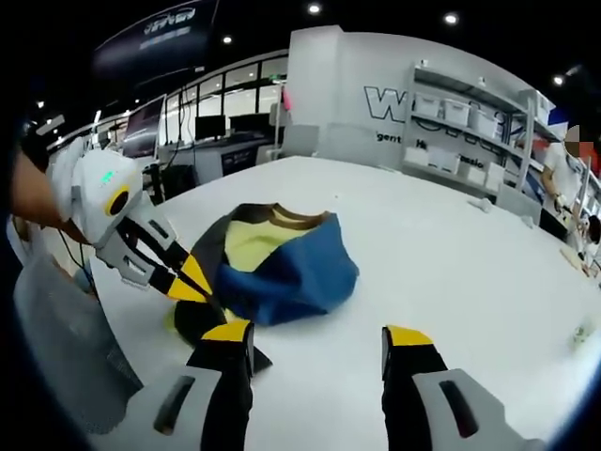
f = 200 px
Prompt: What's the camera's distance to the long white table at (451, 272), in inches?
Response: Close to 11.7 in.

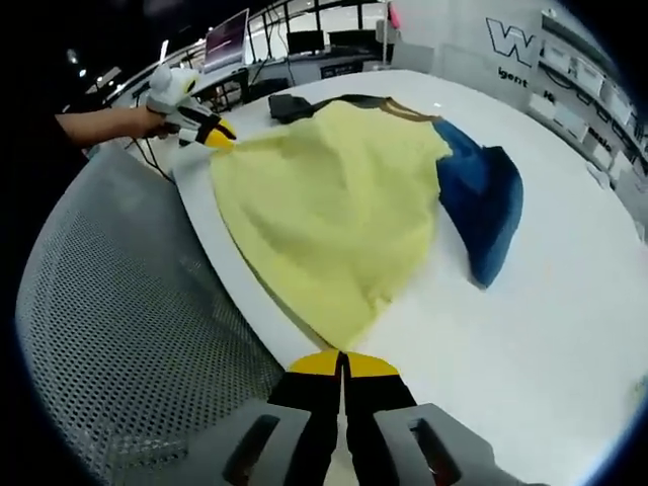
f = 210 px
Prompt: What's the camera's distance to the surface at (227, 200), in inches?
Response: Close to 9.2 in.

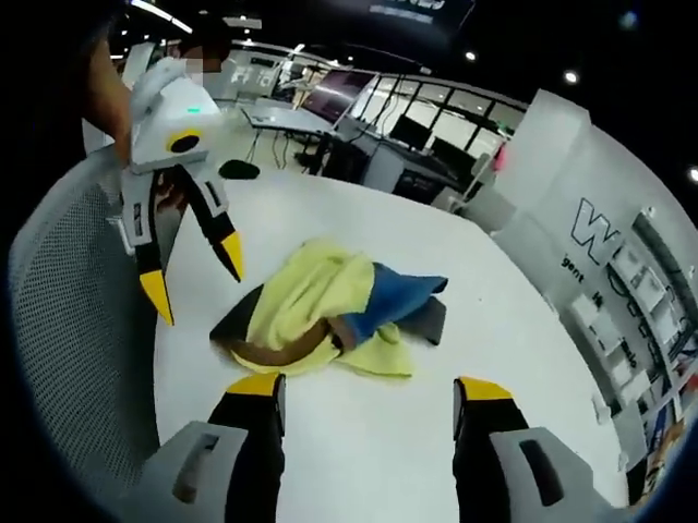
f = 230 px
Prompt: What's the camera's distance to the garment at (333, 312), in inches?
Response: Close to 10.0 in.

